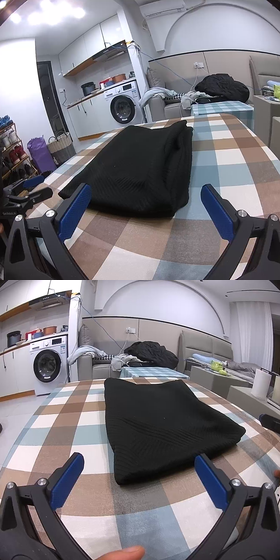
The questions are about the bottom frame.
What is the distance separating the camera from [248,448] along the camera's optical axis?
24.1 centimetres

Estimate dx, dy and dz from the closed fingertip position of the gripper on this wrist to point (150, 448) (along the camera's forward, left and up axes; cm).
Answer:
(8.6, -1.9, -1.7)

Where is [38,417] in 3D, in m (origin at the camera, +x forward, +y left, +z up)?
(0.297, 0.287, 0.004)

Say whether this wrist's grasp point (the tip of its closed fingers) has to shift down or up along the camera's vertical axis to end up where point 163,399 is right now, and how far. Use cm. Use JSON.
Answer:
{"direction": "up", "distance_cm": 9.4}

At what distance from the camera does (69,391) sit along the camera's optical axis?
1.600 feet

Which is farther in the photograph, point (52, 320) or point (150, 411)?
point (52, 320)

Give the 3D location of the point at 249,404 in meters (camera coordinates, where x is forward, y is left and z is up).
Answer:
(0.436, -0.479, 0.063)

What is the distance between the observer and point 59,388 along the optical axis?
1.743ft

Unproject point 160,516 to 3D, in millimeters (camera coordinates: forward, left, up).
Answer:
(130, -25, -119)

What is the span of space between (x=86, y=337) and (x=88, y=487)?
6.923ft

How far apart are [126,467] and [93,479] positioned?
0.052 m

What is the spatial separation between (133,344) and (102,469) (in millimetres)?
2343

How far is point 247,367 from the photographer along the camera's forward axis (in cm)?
213.7

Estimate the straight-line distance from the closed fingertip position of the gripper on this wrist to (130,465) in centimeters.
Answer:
6.2

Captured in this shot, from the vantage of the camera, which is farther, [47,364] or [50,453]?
[47,364]

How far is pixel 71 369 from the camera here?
1.769 meters

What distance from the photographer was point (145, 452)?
209 millimetres

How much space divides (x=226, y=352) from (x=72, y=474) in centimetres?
423.4

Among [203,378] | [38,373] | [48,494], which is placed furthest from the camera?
[38,373]

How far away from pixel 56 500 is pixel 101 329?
262.5cm

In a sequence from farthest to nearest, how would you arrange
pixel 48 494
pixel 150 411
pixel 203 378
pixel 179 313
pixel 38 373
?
pixel 179 313
pixel 38 373
pixel 203 378
pixel 150 411
pixel 48 494

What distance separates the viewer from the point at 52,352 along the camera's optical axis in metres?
1.487

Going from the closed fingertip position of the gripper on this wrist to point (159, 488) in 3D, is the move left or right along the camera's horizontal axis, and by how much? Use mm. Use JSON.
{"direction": "right", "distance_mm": 30}

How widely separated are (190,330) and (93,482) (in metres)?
3.301

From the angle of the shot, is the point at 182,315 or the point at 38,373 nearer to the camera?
the point at 38,373

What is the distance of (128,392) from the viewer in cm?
42.7

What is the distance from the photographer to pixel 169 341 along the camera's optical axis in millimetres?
2435
